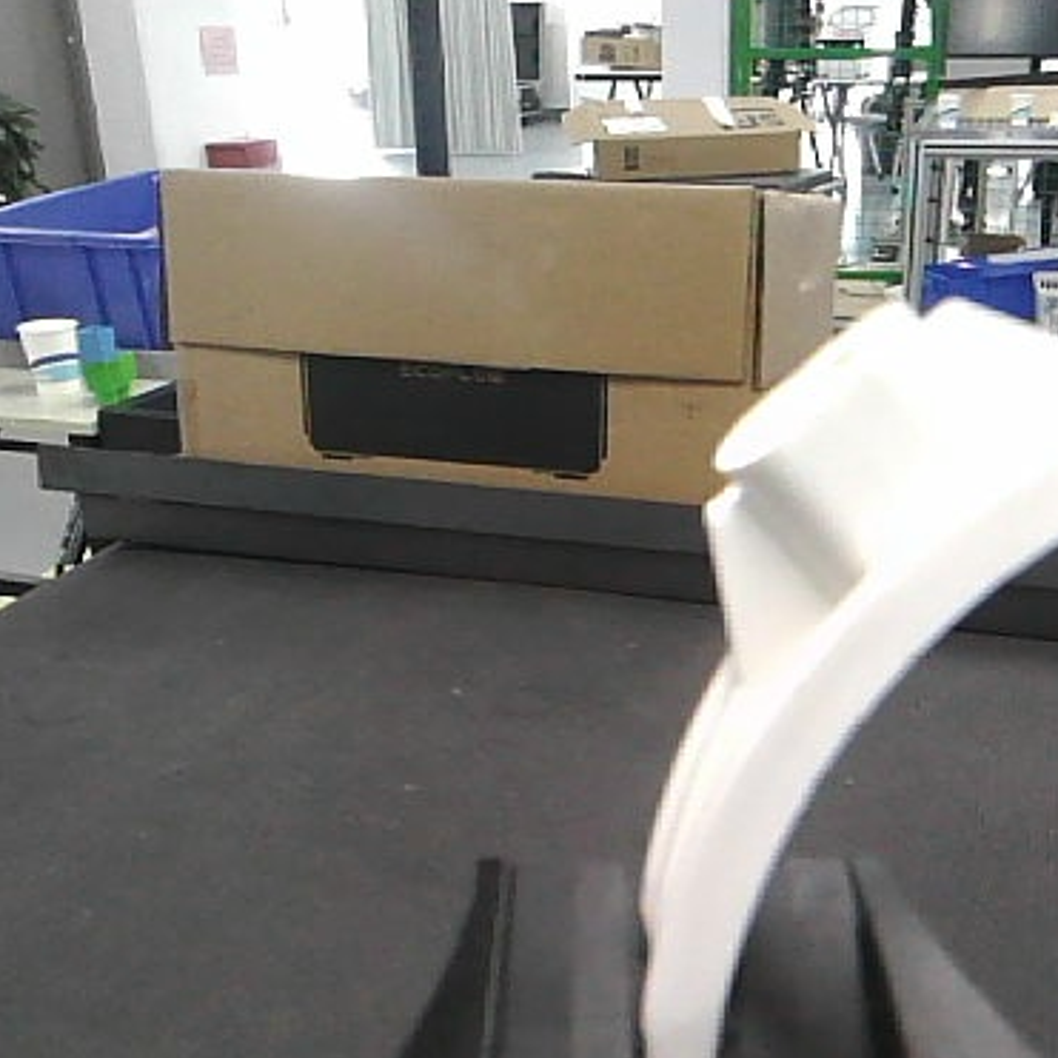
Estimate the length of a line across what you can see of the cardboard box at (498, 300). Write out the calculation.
Actual span ≈ 21.3 cm
Edges: (493, 483), (502, 184)
Span in the image = √((502 - 493)² + (483 - 184)²) = 299 px
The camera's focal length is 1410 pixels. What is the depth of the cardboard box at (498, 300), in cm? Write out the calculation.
Depth = focal length · actual span / span in the image = 1410 · 21.3 / 299 = 100.4 cm
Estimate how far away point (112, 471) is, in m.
1.100
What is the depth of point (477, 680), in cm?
91.0
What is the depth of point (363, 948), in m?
0.665
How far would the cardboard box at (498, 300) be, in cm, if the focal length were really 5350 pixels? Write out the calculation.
Depth = focal length · actual span / span in the image = 5350 · 21.3 / 299 = 381.1 cm
